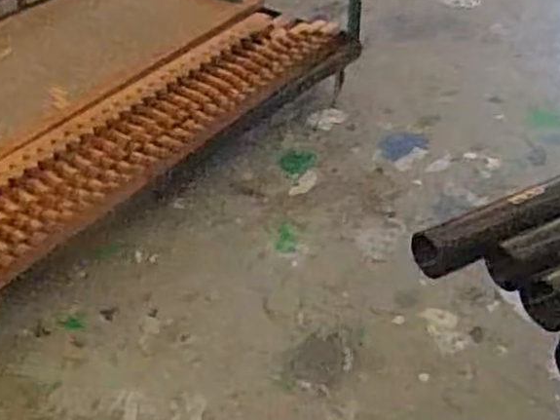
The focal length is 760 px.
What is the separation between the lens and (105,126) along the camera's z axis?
1.20m

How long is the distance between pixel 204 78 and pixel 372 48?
41.1cm

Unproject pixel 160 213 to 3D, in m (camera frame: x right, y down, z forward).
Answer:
(-0.195, 0.006, 1.234)

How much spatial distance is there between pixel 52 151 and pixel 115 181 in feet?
0.39

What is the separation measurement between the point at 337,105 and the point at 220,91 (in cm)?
28.0

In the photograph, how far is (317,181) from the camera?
1.28m

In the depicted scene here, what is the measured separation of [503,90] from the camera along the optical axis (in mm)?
1472

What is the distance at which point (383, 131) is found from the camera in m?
1.39

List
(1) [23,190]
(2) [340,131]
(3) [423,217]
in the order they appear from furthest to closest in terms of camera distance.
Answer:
1. (2) [340,131]
2. (3) [423,217]
3. (1) [23,190]

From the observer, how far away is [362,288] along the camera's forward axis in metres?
1.13

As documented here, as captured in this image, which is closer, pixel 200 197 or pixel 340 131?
pixel 200 197

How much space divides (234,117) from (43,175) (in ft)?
1.02

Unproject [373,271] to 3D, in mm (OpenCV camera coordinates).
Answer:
(138, 90, 1144)

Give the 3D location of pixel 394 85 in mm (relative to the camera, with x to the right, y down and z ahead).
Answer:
(225, -246, 1509)

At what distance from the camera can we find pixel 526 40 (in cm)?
161.4

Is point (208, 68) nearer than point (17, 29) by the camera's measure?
Yes

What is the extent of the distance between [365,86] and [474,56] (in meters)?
0.23

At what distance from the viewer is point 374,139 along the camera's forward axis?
1.36 metres

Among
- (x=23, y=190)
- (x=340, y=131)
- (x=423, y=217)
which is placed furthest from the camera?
(x=340, y=131)

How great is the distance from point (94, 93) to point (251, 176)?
11.90 inches

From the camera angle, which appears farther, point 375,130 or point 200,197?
point 375,130

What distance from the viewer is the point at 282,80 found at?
4.264ft

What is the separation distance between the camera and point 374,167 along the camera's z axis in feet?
4.27
